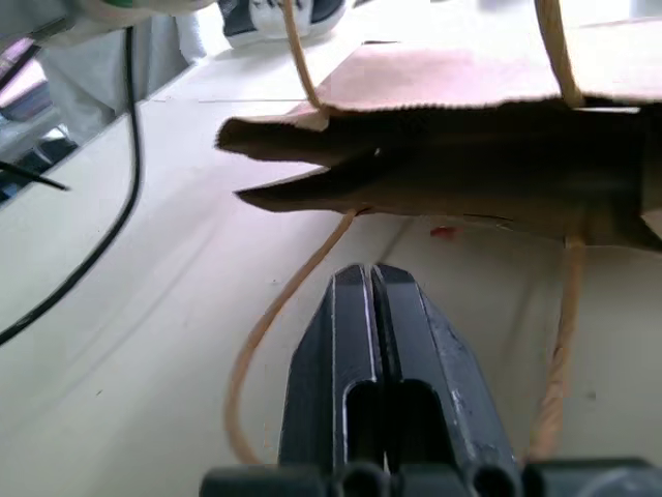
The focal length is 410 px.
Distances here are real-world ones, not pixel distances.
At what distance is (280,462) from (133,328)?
0.665 feet

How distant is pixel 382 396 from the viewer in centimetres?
6.3

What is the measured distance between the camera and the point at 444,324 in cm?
7.3

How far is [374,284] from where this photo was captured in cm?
8.3

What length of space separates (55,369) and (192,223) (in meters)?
0.12

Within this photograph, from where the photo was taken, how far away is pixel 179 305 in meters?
0.23

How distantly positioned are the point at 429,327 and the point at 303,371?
2.3cm

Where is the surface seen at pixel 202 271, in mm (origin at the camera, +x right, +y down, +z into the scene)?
(-74, 14, 246)

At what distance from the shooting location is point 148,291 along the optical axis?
0.822 feet

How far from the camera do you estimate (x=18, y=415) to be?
8.59 inches

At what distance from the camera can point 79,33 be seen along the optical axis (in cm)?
19.2

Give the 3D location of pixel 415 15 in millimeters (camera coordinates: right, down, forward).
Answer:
(98, -256, 442)

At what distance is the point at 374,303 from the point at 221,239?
0.649ft

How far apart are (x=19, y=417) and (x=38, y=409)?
1.2cm

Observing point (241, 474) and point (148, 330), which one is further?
point (148, 330)

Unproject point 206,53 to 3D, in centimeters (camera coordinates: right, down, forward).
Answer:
(-18.4, -30.3, 62.5)

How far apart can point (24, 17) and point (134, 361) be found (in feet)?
0.55

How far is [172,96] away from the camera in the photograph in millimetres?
529

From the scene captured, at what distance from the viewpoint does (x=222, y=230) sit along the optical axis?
0.27 m
